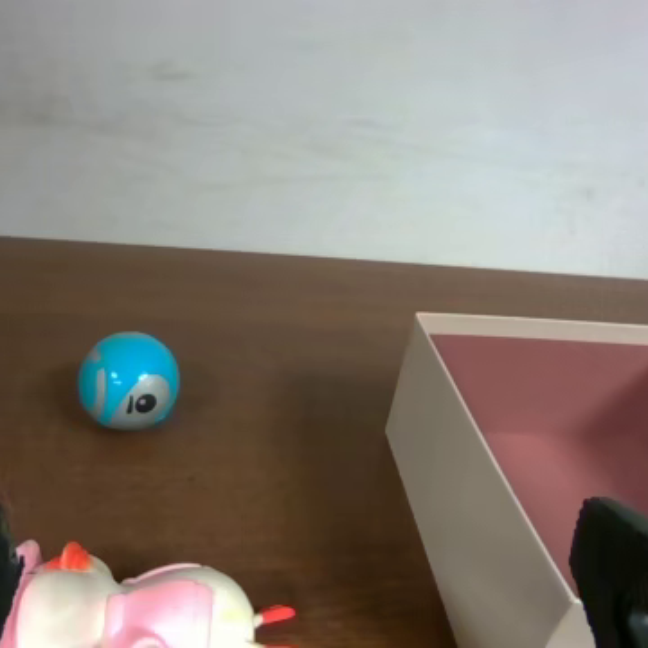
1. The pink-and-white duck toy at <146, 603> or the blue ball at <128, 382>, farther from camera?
blue ball
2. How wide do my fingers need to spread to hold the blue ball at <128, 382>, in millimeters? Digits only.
58
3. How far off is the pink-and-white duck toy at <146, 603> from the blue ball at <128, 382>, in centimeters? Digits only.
14.4
